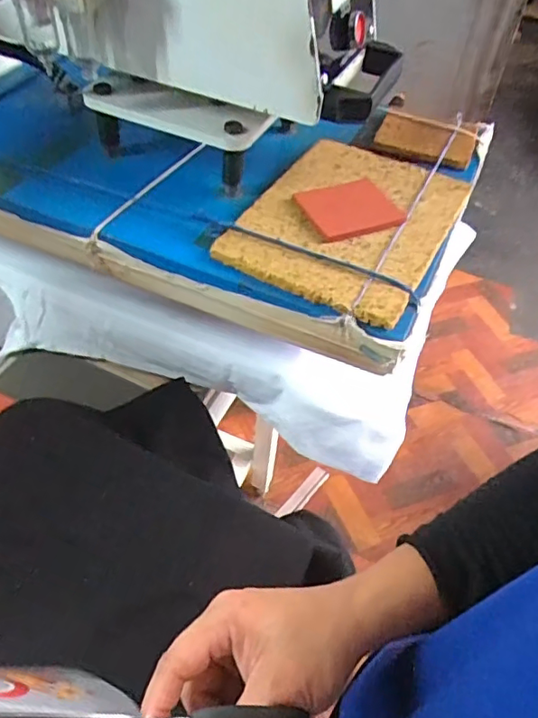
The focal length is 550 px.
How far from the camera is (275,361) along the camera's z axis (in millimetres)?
623

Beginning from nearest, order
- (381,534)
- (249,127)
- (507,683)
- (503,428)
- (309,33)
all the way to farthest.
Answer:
(507,683) < (309,33) < (249,127) < (381,534) < (503,428)

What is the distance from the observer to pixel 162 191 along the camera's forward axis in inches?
23.38

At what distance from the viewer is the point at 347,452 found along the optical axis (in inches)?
24.38

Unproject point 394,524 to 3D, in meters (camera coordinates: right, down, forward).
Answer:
(0.346, 0.456, 1.497)

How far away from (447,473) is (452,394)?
0.35 m

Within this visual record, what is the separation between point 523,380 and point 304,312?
1671mm

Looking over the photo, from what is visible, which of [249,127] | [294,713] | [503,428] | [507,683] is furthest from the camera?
[503,428]

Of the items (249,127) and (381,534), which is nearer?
(249,127)

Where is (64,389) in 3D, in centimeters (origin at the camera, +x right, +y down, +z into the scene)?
(-29.8, 4.5, 80.5)

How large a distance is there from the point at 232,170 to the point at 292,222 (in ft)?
0.30

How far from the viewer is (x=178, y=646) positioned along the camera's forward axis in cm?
29.6

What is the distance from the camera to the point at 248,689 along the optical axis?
0.28m

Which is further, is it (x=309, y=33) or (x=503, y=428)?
(x=503, y=428)

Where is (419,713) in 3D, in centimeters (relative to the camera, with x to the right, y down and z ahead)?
(8.0, 18.9, 28.2)

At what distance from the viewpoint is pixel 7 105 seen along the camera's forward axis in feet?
2.23

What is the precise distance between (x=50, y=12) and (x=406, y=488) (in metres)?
1.42

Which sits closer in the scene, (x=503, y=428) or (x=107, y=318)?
(x=107, y=318)

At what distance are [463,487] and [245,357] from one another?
110.3cm

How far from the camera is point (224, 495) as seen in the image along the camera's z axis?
524 millimetres

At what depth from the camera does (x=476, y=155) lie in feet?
2.27

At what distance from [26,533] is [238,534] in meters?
0.18

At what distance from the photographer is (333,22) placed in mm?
512
